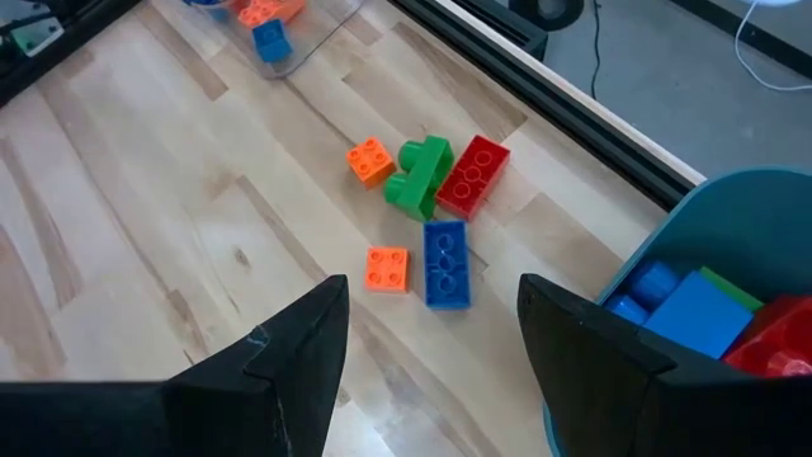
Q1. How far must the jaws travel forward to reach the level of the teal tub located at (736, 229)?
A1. 12.2 cm

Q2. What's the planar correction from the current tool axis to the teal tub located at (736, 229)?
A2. right: 17.9 cm, down: 2.8 cm

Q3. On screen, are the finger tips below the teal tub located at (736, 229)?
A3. yes

